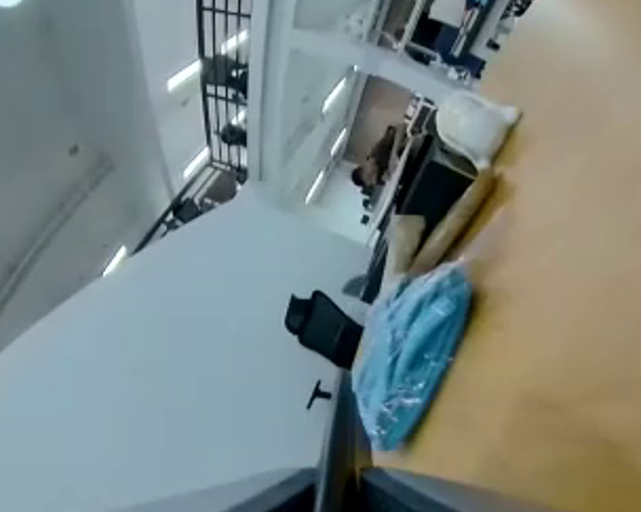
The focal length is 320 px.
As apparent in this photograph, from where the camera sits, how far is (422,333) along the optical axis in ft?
0.792

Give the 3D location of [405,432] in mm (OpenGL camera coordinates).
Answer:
(71, -145, -231)

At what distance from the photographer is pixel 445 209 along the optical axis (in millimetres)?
345

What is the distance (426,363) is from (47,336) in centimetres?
223.3

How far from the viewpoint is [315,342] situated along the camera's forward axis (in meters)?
2.005

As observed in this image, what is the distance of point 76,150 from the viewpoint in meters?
3.502

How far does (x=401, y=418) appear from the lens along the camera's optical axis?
0.773 feet

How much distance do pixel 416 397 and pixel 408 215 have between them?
0.211 meters

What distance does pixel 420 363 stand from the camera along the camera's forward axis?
0.789 ft

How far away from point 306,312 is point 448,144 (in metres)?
1.769

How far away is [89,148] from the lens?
365.1cm

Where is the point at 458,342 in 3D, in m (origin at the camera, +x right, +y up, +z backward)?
(0.108, -0.065, -0.230)

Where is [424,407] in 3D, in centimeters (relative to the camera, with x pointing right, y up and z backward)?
(8.4, -11.9, -22.7)

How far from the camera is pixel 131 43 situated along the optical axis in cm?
331.6

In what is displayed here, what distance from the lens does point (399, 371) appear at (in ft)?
0.819

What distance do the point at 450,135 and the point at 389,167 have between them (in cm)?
199.8
